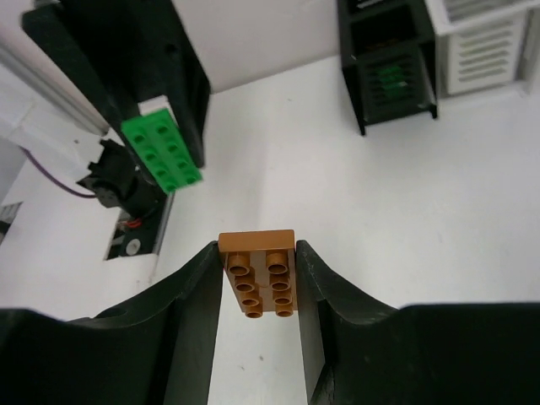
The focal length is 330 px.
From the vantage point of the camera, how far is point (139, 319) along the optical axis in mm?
68

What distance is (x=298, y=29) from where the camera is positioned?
1.980 ft

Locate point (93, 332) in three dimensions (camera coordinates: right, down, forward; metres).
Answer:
(-0.023, 0.016, 0.042)

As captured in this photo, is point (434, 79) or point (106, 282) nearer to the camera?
point (434, 79)

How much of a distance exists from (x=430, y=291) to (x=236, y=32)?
544mm

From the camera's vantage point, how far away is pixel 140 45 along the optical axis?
0.23m

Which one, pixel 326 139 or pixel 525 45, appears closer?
pixel 525 45

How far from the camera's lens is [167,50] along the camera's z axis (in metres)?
0.21

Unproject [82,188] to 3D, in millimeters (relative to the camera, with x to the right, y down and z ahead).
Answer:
(-434, -37, 757)

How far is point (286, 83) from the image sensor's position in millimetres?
648

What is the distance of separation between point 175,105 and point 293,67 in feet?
1.64

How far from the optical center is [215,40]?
0.63 m

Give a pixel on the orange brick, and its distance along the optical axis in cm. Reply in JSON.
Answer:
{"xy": [257, 285], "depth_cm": 15.7}

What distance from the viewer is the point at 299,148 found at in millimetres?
547

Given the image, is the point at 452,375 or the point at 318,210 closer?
the point at 452,375

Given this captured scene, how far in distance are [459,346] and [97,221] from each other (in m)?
0.74

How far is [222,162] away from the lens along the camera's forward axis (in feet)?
2.00

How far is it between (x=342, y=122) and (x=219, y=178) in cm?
23.0
